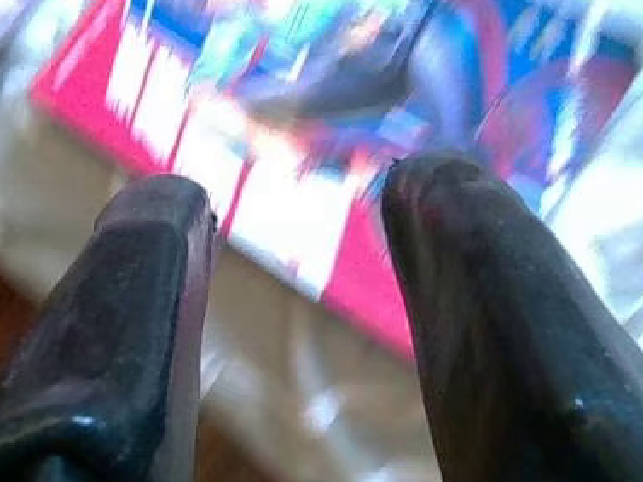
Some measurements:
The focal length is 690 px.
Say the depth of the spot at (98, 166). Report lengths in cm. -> 30.1 cm
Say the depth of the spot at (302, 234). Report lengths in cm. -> 26.7 cm
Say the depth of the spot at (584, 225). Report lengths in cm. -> 26.0 cm
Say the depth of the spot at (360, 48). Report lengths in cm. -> 27.9 cm
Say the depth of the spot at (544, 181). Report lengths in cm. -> 25.8 cm
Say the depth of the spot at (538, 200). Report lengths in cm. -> 25.8 cm
